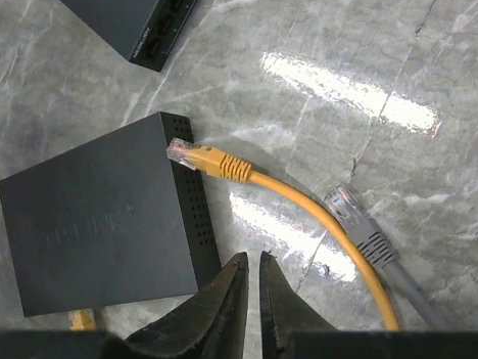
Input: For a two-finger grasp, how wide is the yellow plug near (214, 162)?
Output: 1.3 cm
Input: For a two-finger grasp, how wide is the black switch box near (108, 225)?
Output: 9.7 cm
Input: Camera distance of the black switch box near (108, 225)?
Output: 23.6 cm
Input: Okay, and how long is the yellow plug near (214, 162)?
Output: 4.3 cm
